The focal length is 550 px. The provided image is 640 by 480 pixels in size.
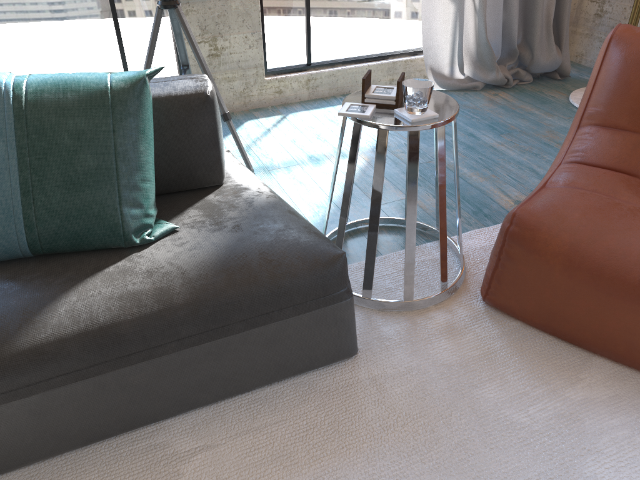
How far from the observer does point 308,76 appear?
3.44 metres

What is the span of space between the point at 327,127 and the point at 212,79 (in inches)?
33.7

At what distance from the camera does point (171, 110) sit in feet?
5.34

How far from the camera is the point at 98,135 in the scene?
139 cm

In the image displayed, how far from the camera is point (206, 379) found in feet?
4.76

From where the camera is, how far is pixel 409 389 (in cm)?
155

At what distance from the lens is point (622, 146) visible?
1848mm

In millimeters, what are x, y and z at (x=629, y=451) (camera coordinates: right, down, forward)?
(760, 520, 1362)

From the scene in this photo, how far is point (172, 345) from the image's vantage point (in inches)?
53.5

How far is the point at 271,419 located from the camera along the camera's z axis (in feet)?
4.81

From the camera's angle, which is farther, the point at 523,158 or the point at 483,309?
the point at 523,158

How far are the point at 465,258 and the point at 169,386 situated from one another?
3.84 ft

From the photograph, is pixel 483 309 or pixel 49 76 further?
pixel 483 309

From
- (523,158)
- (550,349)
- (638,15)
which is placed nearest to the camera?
(550,349)

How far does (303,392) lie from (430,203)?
1.17 meters

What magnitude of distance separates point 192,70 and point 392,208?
59.9 inches

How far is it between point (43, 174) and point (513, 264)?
1328 millimetres

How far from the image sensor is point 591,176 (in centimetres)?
181

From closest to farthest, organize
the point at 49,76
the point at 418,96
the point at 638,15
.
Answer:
the point at 49,76, the point at 418,96, the point at 638,15

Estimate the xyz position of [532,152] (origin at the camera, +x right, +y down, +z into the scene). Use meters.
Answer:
(1.08, -0.44, 2.82)

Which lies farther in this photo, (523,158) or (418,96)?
(523,158)

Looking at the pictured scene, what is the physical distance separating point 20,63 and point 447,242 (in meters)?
2.34

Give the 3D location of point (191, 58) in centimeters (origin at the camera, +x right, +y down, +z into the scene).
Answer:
(-72, -102, 310)
